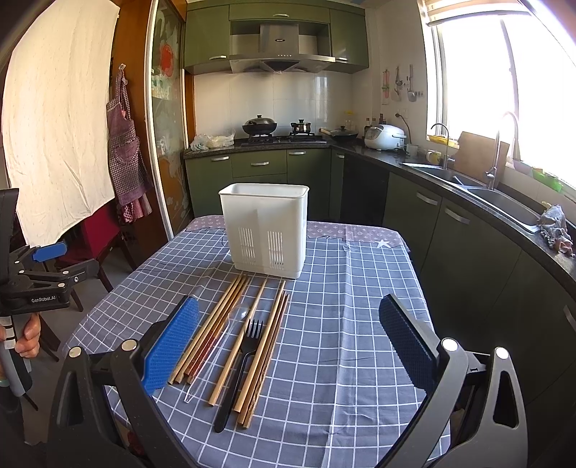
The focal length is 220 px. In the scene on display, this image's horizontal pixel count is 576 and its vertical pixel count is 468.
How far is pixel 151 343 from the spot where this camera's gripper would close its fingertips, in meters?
0.082

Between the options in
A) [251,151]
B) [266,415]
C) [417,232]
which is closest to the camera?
[266,415]

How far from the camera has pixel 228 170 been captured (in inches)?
69.61

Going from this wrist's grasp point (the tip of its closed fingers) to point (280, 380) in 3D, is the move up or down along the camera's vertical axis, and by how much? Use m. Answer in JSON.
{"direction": "down", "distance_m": 0.137}

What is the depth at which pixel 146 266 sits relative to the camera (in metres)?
0.433

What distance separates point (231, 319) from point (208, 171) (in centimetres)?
168.3

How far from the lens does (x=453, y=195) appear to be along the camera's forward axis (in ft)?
2.078

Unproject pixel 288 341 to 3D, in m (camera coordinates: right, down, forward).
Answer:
(0.003, 0.143, 0.283)

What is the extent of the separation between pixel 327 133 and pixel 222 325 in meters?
1.931

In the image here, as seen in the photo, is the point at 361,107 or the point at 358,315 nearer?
the point at 358,315

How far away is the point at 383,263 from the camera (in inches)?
16.92

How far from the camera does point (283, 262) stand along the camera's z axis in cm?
38.4

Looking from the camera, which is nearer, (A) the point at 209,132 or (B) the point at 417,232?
(B) the point at 417,232

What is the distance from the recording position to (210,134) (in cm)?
203.5

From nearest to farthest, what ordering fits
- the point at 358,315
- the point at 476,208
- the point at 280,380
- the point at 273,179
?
1. the point at 280,380
2. the point at 358,315
3. the point at 476,208
4. the point at 273,179

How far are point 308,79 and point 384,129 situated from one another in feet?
3.697

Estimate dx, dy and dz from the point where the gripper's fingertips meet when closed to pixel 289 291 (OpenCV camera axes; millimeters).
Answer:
(5, 55, 243)

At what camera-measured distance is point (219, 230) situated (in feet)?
1.900

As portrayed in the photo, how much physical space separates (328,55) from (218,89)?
3.764 ft

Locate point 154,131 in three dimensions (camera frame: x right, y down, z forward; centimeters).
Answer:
(-83.3, -66.9, 110.9)

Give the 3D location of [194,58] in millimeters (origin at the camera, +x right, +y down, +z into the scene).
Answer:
(-802, -1570, 1349)

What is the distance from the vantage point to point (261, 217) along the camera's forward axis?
349mm

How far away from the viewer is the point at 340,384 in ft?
0.717

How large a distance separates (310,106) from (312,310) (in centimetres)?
231.4

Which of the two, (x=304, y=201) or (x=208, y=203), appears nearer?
(x=304, y=201)

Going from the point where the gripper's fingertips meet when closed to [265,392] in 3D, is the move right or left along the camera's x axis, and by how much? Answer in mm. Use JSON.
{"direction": "left", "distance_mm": 25}

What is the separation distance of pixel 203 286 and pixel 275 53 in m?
1.957
